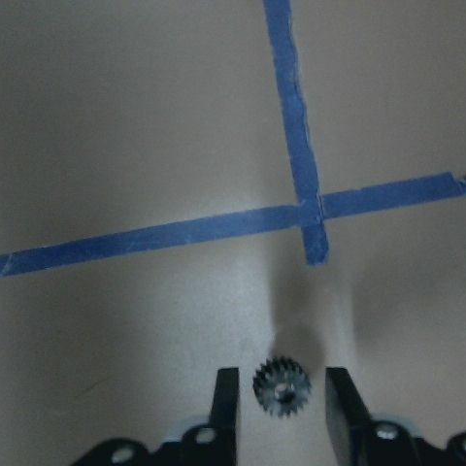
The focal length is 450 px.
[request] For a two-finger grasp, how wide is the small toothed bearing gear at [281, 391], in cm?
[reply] 2.5 cm
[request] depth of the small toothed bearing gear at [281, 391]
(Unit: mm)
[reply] 191 mm
